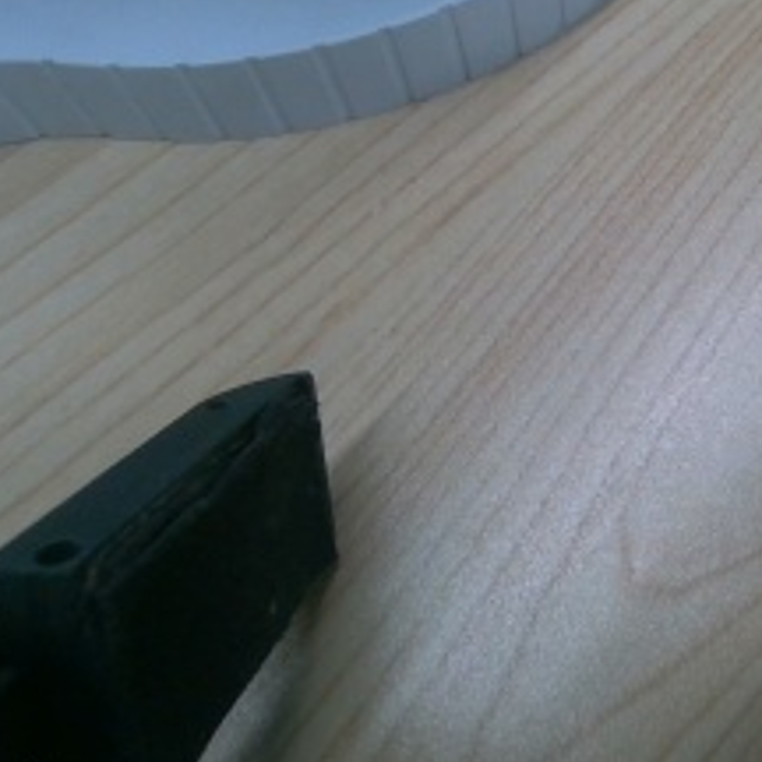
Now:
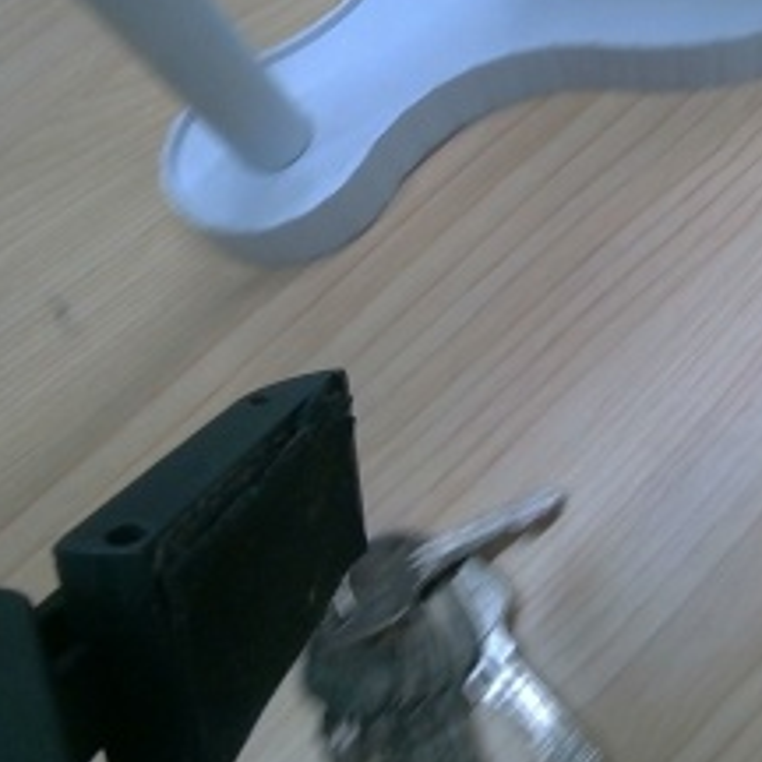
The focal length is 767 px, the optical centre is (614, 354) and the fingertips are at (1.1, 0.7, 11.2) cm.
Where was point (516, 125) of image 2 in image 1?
out of view
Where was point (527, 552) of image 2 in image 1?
out of view
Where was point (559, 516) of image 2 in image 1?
out of view
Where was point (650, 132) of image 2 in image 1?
[183, 194]
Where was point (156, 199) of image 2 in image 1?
out of view
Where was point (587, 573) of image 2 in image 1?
out of view
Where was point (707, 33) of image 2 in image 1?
[239, 49]
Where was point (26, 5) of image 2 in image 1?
out of view
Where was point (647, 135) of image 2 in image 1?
[179, 198]
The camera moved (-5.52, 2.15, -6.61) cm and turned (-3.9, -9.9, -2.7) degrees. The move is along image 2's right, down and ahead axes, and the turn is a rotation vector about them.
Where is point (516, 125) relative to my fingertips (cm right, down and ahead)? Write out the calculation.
Same point in image 1: out of view, so can't triangulate
Depth by eye ≈ 19.7 cm
Right of the camera = (x − centre x) × depth ÷ focal length = (516 − 614) × 19.7 ÷ 767 = -2.5 cm
Down from the camera = (y − centre y) × depth ÷ focal length = (125 − 354) × 19.7 ÷ 767 = -5.9 cm
From the fingertips = (right, down, depth) − fingertips = (-2.5, -5.9, 19.7) − (1.1, 0.7, 11.2) = (-3.6, -6.6, 8.5) cm
Between the fingers? no
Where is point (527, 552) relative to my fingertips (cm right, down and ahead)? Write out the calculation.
Same point in image 1: out of view, so can't triangulate
Depth by eye ≈ 15.4 cm
Right of the camera = (x − centre x) × depth ÷ focal length = (527 − 614) × 15.4 ÷ 767 = -1.7 cm
Down from the camera = (y − centre y) × depth ÷ focal length = (552 − 354) × 15.4 ÷ 767 = 4.0 cm
From the fingertips = (right, down, depth) − fingertips = (-1.7, 4.0, 15.4) − (1.1, 0.7, 11.2) = (-2.8, 3.3, 4.2) cm
Between the fingers? no
